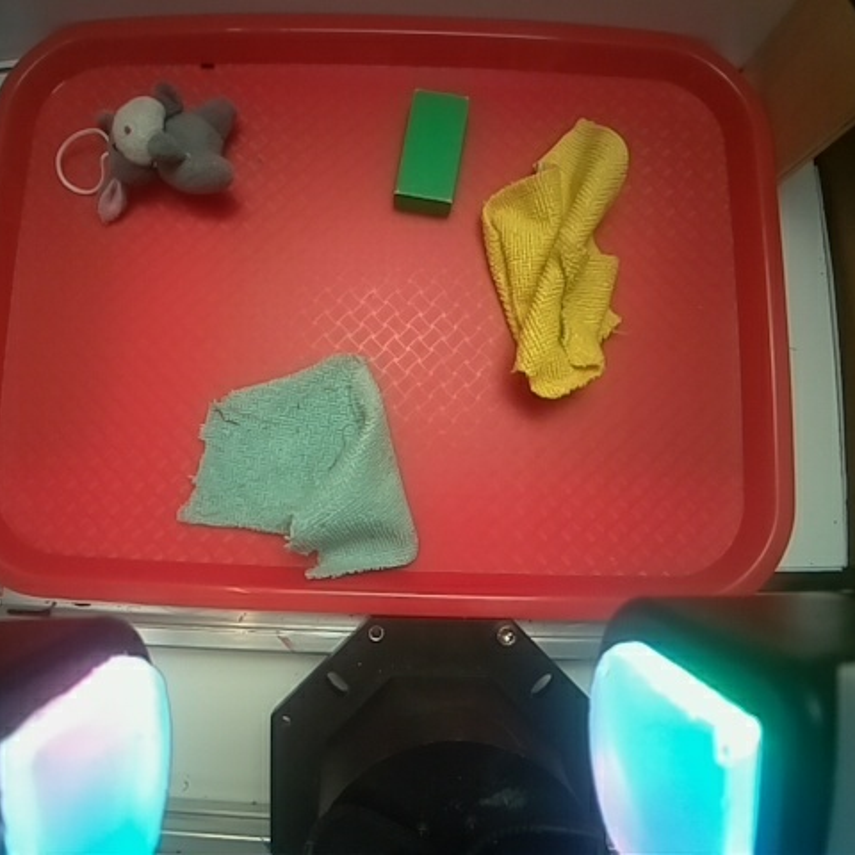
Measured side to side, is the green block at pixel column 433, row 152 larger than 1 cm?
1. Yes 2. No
1.
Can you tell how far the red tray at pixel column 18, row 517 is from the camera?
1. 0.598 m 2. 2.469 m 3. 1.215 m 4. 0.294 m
4.
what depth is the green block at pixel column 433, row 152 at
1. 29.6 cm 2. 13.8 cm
1.
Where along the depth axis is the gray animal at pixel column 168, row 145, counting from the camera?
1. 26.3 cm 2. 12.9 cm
1.
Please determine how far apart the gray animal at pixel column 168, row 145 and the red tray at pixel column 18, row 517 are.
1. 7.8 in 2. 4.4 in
1.
